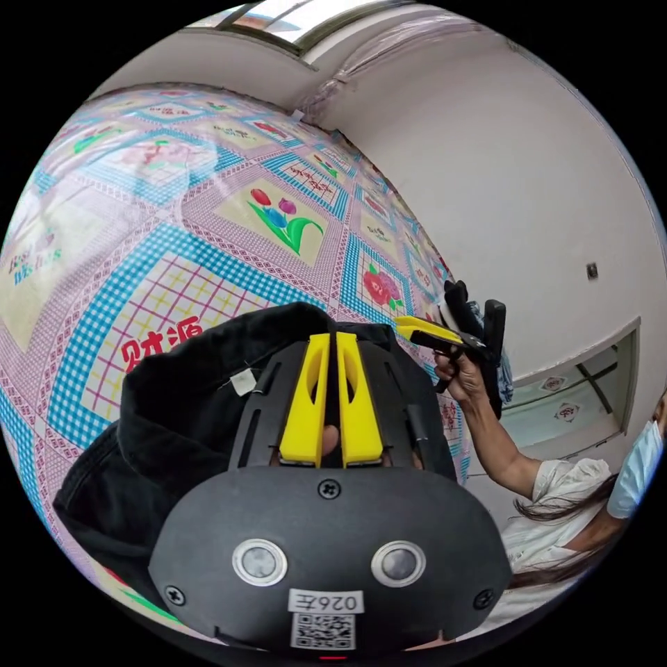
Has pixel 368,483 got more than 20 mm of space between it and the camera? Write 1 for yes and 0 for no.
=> 1
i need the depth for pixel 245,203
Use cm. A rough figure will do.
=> 26
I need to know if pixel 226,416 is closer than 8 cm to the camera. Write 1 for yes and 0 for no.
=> 0
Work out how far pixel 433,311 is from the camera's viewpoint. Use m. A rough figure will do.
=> 0.64
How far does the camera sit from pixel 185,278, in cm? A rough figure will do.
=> 17
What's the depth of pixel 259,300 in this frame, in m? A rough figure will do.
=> 0.23
